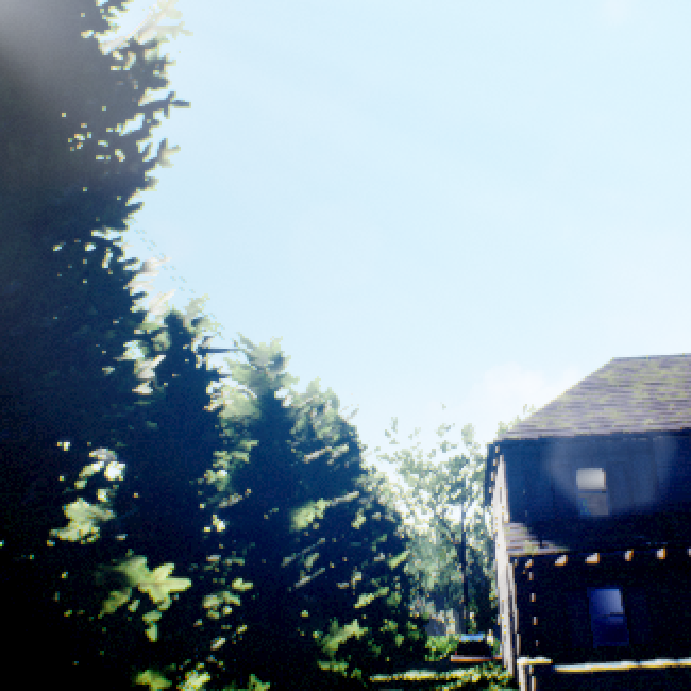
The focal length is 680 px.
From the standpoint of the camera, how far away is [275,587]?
16.3m

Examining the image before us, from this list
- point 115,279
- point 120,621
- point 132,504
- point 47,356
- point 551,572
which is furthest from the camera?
point 551,572

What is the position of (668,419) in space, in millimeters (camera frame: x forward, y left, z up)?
(20321, -10340, -2396)

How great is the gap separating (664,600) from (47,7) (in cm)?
1938

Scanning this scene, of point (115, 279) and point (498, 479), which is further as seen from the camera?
point (498, 479)

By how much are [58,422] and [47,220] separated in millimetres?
2104

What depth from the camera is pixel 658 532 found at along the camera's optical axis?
18219 millimetres

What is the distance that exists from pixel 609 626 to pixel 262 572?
14.7m

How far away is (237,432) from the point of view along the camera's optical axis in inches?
713

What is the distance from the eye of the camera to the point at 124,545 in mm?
7206

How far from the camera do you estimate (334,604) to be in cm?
2157

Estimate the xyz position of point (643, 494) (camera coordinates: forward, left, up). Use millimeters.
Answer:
(19394, -9031, -4515)

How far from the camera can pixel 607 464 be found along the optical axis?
1989 centimetres

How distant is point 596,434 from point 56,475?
1676 centimetres

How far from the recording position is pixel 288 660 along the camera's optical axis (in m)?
15.3

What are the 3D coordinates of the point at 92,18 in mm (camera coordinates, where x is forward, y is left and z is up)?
(8717, 2940, 3931)

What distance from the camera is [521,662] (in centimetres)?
1715

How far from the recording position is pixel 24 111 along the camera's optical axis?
7.98 m

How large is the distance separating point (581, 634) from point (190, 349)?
44.2 ft

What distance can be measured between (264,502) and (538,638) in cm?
732

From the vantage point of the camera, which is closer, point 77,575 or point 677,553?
point 77,575

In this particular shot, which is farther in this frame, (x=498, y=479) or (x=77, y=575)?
(x=498, y=479)

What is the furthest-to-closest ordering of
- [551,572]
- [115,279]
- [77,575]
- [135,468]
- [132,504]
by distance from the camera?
[551,572] > [135,468] > [132,504] > [115,279] > [77,575]
